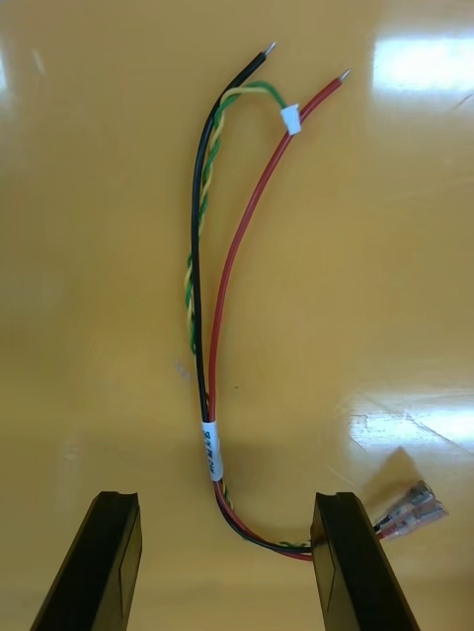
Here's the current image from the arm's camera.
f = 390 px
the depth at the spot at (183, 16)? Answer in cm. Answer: 8.6cm or so.
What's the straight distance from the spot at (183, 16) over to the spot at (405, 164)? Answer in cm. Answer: ~6.3cm
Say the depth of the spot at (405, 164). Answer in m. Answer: Close to 0.098m.
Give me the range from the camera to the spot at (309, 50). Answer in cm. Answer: Estimated at 8.9cm.
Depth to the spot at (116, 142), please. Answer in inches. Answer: The camera is 3.7in from the spot at (116, 142).
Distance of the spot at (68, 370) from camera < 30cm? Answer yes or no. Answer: Yes
